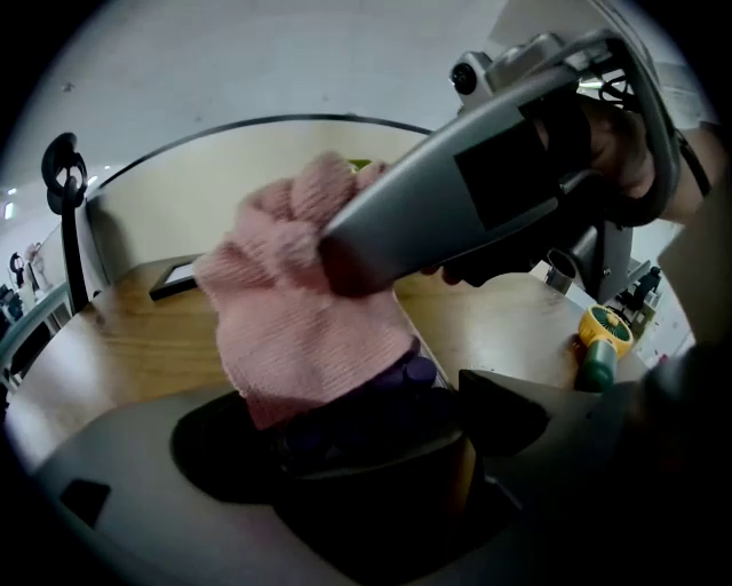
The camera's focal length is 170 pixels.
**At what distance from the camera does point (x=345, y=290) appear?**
The range from the camera to point (x=345, y=290) is 0.069 metres.

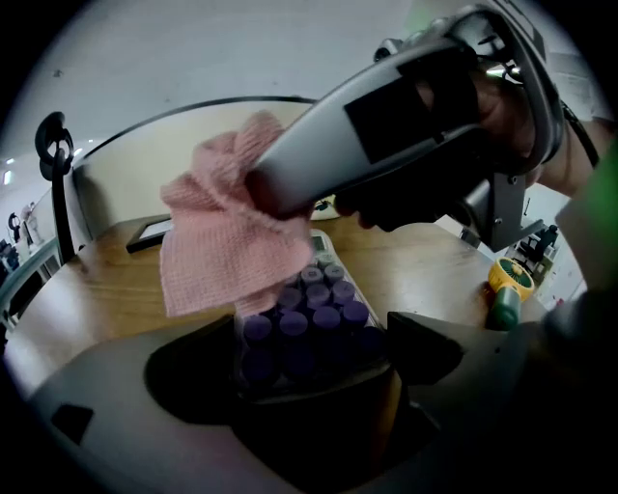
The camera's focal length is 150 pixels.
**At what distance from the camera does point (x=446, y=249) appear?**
The range from the camera to point (x=446, y=249) is 0.233 metres.

